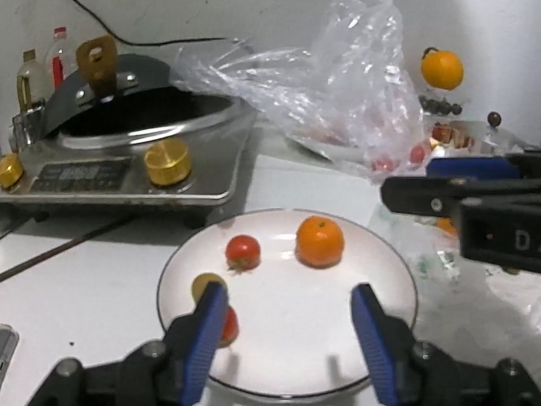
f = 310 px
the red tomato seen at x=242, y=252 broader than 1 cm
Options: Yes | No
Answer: Yes
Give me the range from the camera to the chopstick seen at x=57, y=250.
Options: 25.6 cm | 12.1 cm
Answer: 25.6 cm
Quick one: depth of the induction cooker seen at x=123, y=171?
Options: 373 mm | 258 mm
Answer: 258 mm
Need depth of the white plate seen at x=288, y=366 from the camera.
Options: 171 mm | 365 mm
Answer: 171 mm
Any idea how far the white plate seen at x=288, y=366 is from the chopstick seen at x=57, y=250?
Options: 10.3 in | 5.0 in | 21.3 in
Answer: 10.3 in
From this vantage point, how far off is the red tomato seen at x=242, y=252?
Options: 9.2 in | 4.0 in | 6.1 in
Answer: 9.2 in
